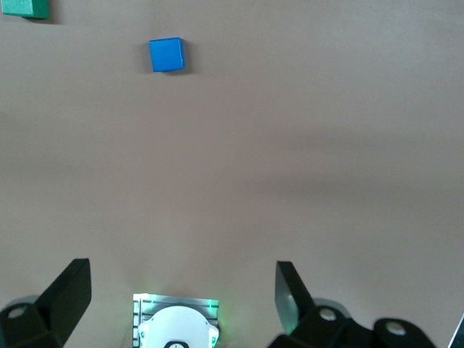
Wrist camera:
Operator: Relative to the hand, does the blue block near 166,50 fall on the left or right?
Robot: Left.
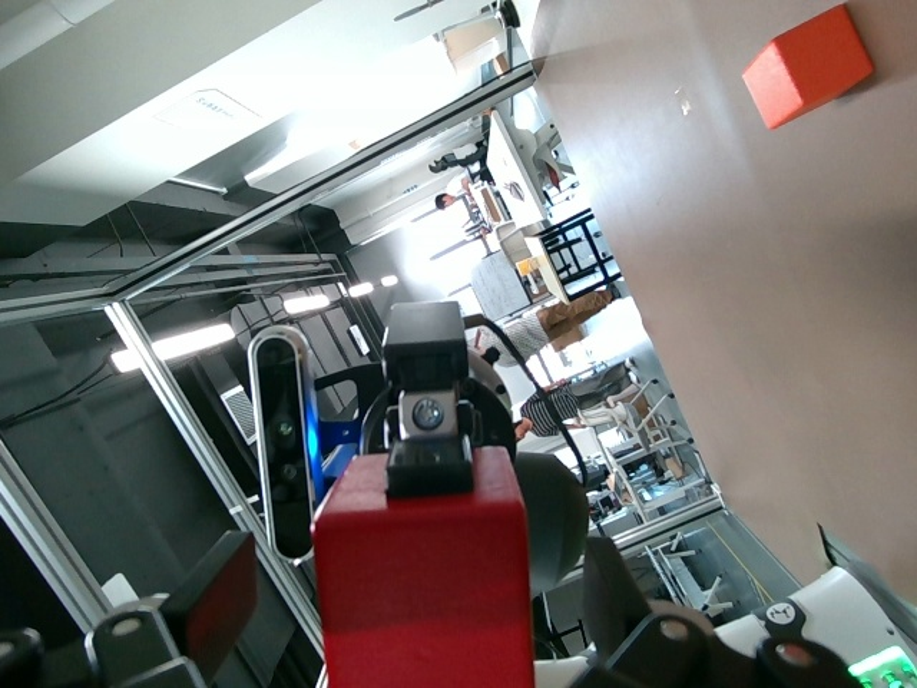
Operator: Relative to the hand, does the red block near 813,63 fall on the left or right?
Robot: Right.
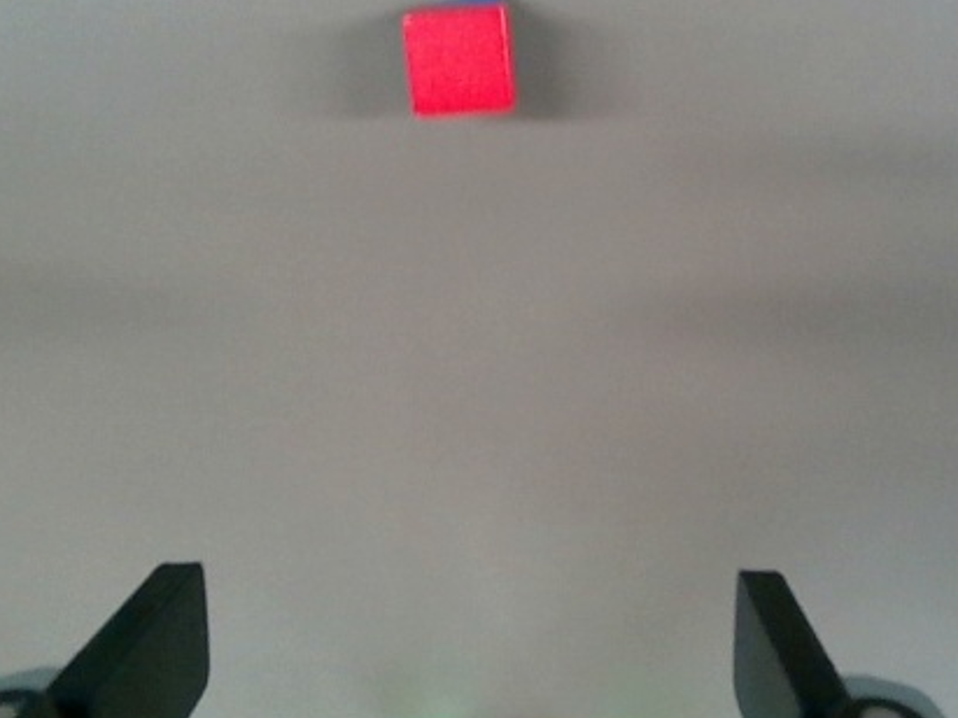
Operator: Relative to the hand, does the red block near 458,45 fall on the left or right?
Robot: Left.
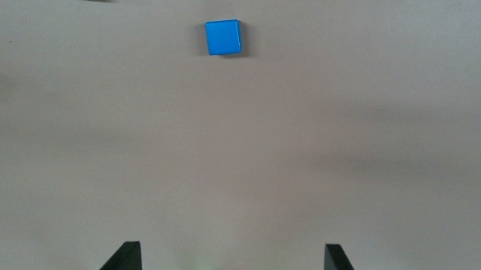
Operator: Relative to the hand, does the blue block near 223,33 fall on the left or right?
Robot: Left.
